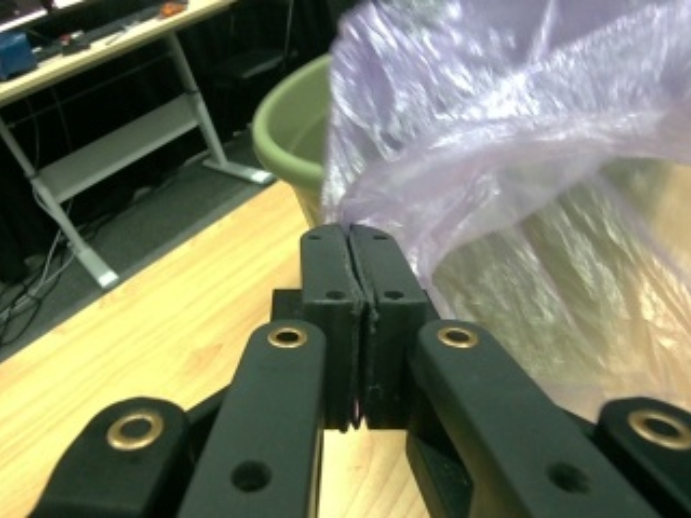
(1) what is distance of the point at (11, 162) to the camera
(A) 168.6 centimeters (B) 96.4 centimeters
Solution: A
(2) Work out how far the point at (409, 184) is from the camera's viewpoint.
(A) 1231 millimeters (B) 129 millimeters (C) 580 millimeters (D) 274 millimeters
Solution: B
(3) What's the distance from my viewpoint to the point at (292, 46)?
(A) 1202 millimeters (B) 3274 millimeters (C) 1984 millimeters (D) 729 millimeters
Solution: C
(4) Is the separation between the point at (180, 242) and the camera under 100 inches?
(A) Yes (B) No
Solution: A
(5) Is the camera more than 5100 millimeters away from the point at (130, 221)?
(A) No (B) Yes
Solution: A
